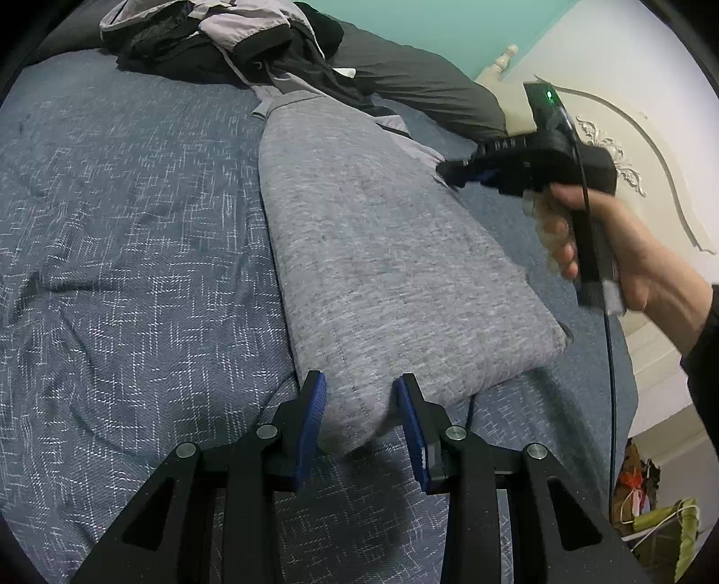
What's the depth of the surface at column 335, row 458 in this frame?
It's 5.1 inches away.
The surface at column 246, row 201 is how far from the camera?
7.1 inches from the camera.
Tell me the distance between the camera and the surface at column 370, row 342.
I'd estimate 5.1 inches.
